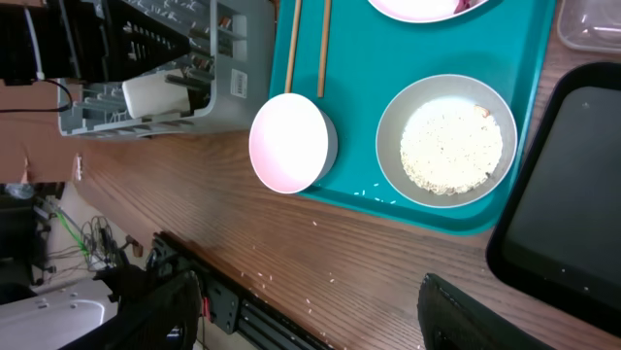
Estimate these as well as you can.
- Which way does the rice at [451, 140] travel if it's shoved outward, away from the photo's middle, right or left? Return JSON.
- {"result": "right"}
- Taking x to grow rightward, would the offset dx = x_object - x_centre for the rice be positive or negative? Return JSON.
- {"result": "positive"}
